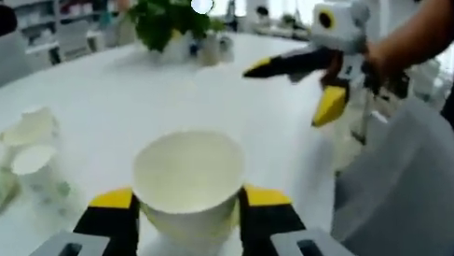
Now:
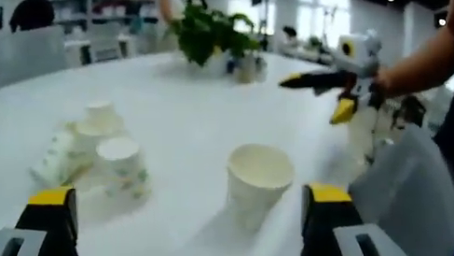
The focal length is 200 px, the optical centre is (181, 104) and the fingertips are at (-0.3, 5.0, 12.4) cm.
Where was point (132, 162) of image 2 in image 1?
[45, 174]
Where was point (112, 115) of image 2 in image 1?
[47, 119]
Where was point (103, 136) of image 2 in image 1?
[24, 146]
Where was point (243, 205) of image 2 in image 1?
[173, 236]
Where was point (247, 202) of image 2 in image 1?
[176, 232]
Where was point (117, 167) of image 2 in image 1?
[29, 182]
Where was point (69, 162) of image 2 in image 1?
[3, 176]
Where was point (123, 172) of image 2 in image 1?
[38, 187]
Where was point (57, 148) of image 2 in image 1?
out of view
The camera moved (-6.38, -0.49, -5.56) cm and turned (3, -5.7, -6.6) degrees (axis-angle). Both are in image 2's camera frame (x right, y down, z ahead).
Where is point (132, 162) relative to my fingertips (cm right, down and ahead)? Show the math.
In image 1: (45, 174)
Lens distortion: too large to triangulate
Depth by eye ≈ 20.6 cm
Right of the camera ≈ -5.3 cm
Down from the camera ≈ 6.3 cm
From the fingertips = (right, down, depth) - fingertips = (-5.3, 6.3, 20.6) - (-0.3, 5.0, 12.4) = (-5.0, 1.3, 8.2) cm
Between the fingers? no
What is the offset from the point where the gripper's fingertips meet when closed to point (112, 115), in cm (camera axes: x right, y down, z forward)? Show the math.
In image 1: (47, 119)
Lens distortion: too large to triangulate
Depth by eye ≈ 32.6 cm
Right of the camera ≈ -11.9 cm
Down from the camera ≈ 1.9 cm
From the fingertips = (right, down, depth) - fingertips = (-11.9, 1.9, 32.6) - (-0.3, 5.0, 12.4) = (-11.6, -3.1, 20.2) cm
Between the fingers? no
